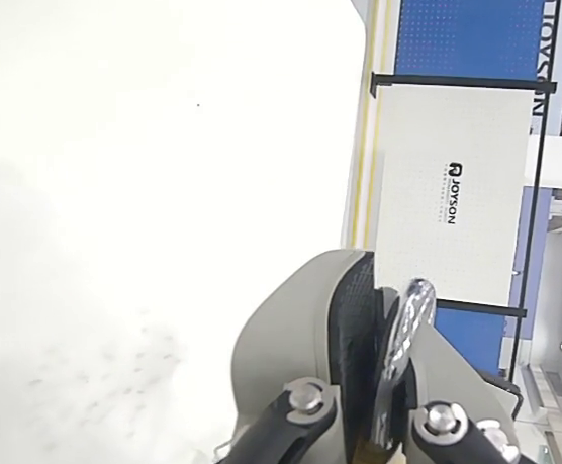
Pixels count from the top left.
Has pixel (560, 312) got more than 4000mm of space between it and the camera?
Yes
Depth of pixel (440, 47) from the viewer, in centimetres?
About 287.9cm
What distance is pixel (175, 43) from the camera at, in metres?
About 0.351m
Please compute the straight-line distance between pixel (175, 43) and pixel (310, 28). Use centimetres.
About 23.9cm
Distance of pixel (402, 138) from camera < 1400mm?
No
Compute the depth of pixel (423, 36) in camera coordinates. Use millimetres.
About 2920mm
